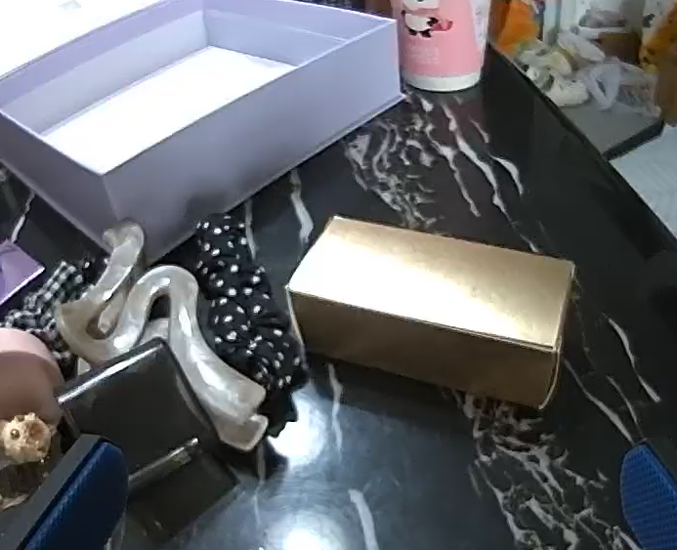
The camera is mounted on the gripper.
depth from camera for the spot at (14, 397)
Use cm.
19.8 cm
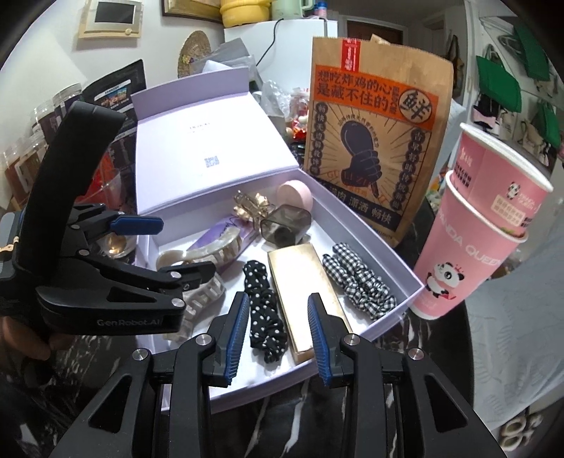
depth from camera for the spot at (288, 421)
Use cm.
12.6 cm
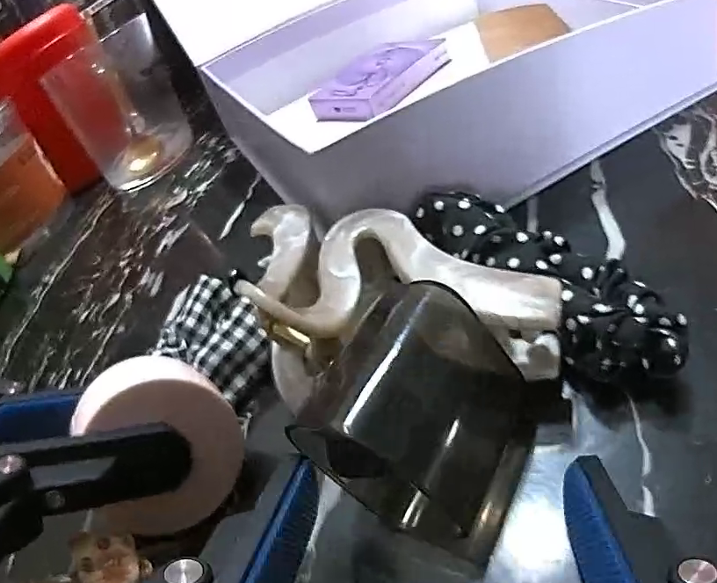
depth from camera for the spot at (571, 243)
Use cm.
17.8 cm
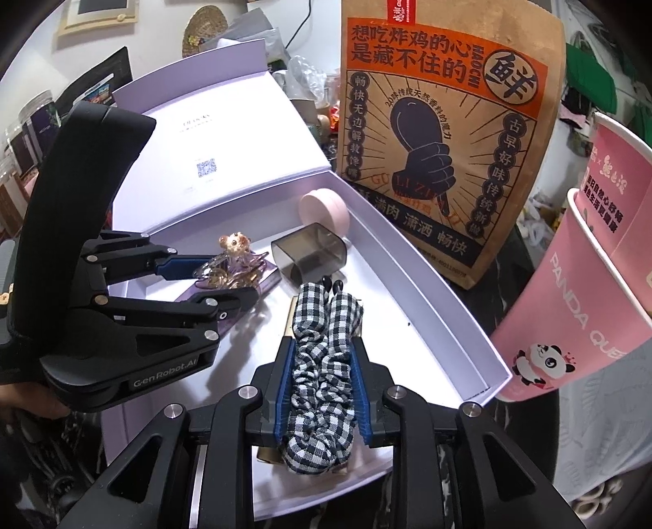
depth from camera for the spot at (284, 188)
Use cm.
21.2 cm
